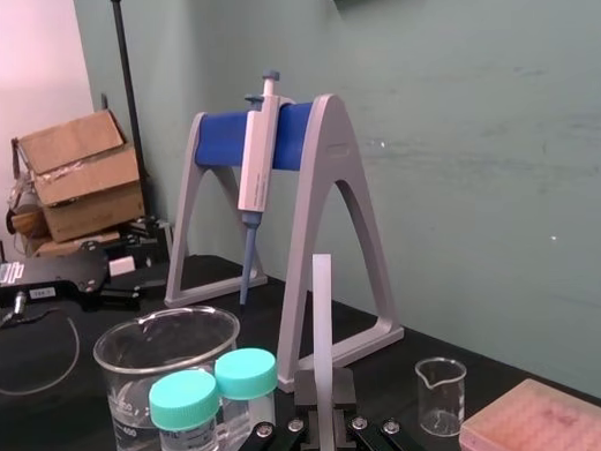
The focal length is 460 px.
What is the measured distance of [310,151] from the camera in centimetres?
41.6

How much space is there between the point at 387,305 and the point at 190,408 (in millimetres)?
325

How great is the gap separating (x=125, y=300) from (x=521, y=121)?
0.572 meters

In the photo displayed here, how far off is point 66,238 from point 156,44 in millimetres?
825

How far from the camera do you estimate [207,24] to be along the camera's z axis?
1286mm

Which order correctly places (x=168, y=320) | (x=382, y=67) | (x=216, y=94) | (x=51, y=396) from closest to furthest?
(x=168, y=320), (x=51, y=396), (x=382, y=67), (x=216, y=94)

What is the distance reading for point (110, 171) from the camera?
1.761m

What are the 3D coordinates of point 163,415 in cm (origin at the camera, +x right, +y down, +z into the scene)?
(-6.5, 9.0, 21.4)

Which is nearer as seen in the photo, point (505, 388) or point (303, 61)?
point (505, 388)

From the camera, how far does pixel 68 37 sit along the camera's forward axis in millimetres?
2368

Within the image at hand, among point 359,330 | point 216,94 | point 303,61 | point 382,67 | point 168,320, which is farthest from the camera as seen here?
point 216,94

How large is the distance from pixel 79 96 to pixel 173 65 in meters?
1.223

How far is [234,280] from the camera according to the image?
2.350 feet

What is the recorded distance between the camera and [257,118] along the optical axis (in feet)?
1.497

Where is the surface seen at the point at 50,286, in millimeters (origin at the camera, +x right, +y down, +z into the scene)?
(-233, 57, 418)

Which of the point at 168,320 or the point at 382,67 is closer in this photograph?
the point at 168,320

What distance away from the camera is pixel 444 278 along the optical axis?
809 millimetres

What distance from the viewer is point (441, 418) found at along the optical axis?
35.5 cm

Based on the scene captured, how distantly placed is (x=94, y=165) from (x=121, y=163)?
10.2 centimetres

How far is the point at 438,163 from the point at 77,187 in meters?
1.426

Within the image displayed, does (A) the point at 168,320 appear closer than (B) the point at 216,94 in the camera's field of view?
Yes

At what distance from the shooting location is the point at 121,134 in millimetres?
1823

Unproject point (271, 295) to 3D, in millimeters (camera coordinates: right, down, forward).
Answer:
(-43, 104, 675)
